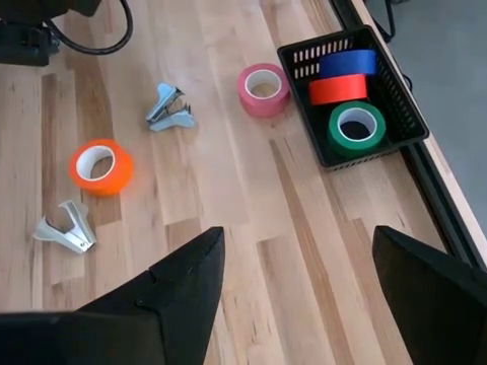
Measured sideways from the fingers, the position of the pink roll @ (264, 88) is 0.021 meters left.
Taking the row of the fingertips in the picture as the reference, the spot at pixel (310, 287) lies below it.
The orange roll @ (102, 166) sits 0.344 meters from the gripper's fingertips.
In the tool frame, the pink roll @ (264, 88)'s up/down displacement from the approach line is 0.022 meters up.
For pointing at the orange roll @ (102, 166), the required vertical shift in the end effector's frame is down.
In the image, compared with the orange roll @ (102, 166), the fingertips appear lower.
